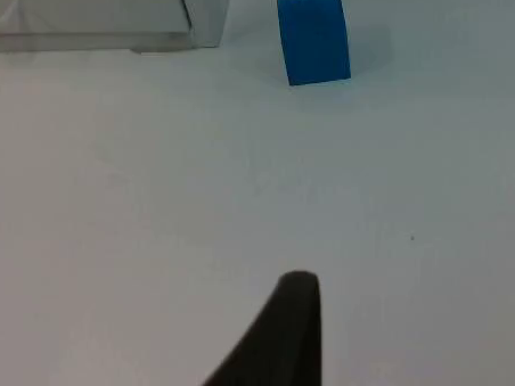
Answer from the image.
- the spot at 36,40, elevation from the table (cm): 1.5
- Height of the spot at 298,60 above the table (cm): 2.7
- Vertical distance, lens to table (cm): 39.1
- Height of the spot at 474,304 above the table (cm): 0.0
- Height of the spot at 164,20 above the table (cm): 3.5
